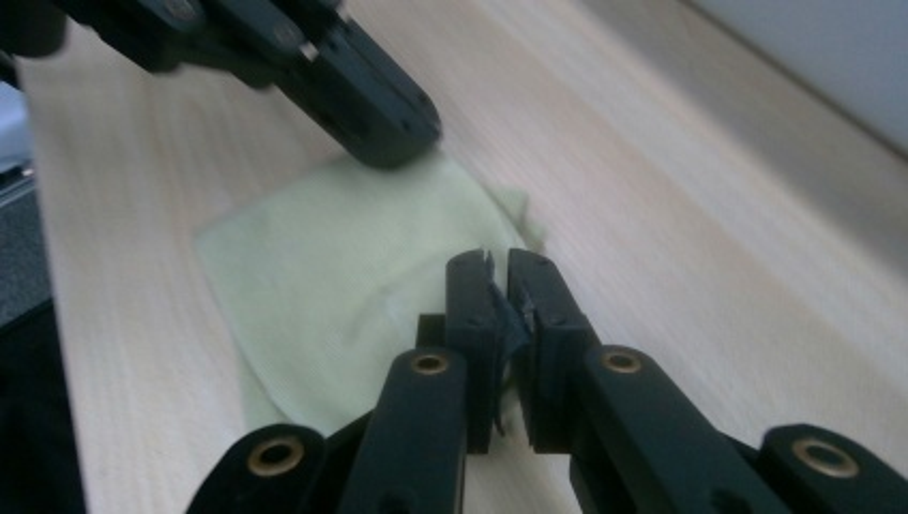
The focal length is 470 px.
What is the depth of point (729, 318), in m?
0.125
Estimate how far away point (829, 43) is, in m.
0.133
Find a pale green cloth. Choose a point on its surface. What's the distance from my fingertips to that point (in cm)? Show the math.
Where the fingertips would meet: pixel (489, 284), depth ≈ 11.2 cm
Pale green cloth: pixel (322, 262), depth ≈ 15.0 cm
Forward = object depth - fingertip depth = 15.0 - 11.2 = 3.8 cm
Right of the fingertips ≈ -5.1 cm
Down from the fingertips ≈ -0.5 cm
Total distance = sqrt(forward^2 + right^2 + down^2) = sqrt(3.8^2 + (-5.1)^2 + (-0.5)^2) = 6.4 cm
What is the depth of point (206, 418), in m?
0.132
